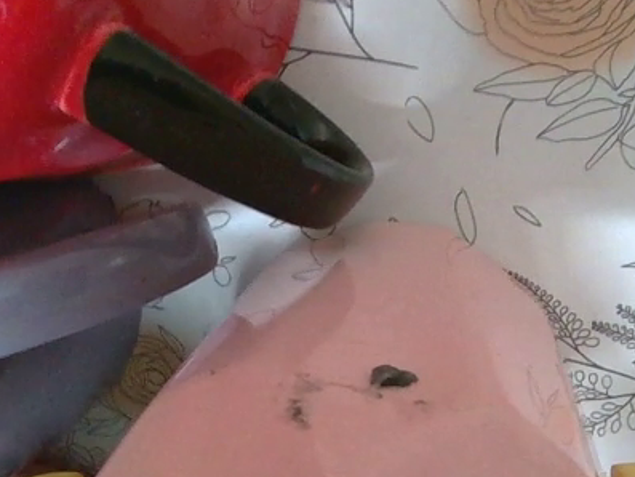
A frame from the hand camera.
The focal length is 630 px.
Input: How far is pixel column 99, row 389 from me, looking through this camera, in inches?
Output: Approximately 6.1 in.
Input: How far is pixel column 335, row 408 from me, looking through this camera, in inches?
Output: Approximately 2.8 in.
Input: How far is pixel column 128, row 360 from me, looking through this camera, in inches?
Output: Approximately 6.6 in.
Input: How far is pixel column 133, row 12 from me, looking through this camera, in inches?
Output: Approximately 3.1 in.
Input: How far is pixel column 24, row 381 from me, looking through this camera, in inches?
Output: Approximately 4.8 in.
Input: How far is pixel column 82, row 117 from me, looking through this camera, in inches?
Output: Approximately 3.1 in.
